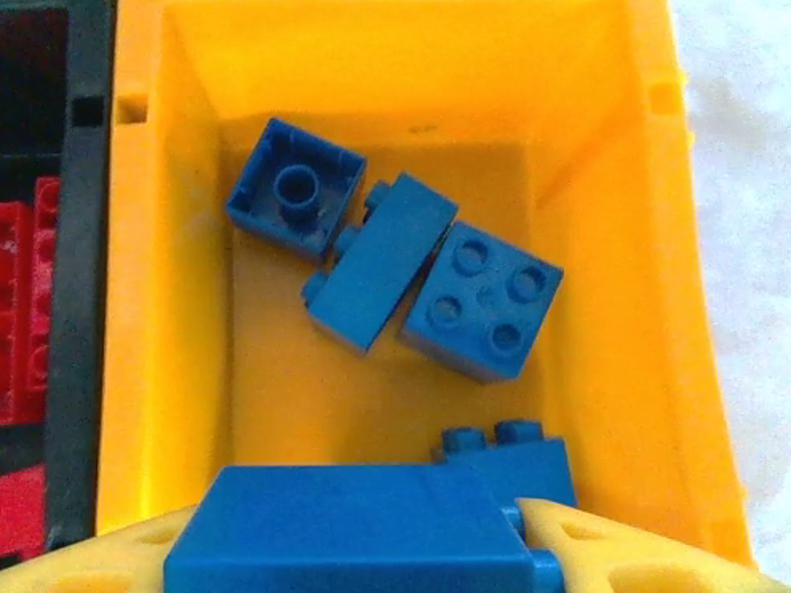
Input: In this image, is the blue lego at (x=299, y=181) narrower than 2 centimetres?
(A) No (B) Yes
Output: A
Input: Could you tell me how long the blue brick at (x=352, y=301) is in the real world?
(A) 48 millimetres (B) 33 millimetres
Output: A
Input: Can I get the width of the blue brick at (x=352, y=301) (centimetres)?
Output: 2.3 centimetres
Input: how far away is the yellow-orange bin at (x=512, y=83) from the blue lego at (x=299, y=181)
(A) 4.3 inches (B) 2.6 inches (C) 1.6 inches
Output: B
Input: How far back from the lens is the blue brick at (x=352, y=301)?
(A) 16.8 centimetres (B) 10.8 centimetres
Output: A
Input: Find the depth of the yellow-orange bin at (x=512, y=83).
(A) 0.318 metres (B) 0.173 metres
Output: B
